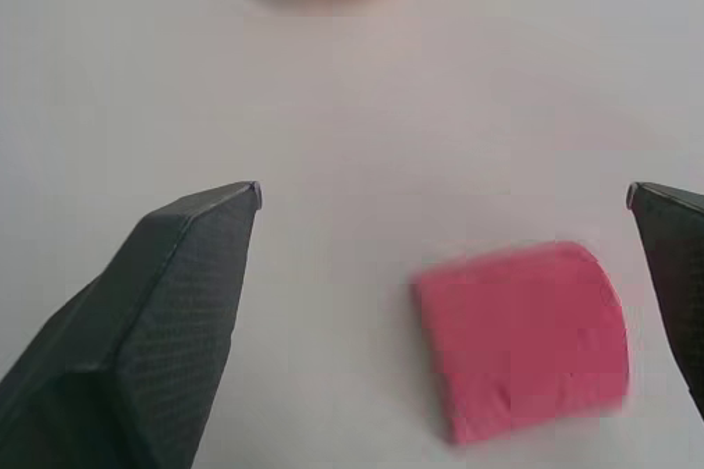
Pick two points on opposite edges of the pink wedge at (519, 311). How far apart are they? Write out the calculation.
Actual size ~ 4.3 cm
Opposite edges: (505, 250), (545, 422)
Apparent size = sqrt((545 - 505)**2 + (422 - 250)**2) = 177 px
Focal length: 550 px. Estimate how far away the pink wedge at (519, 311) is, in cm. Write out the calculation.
Distance from the camera = focal length * actual size / apparent size = 550 * 4.3 / 177 = 13.4 cm
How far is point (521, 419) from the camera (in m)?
0.128
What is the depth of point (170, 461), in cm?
6.5
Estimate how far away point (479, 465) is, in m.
0.133
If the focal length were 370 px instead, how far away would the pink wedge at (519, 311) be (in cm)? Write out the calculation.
Distance from the camera = focal length * actual size / apparent size = 370 * 4.3 / 177 = 9.0 cm
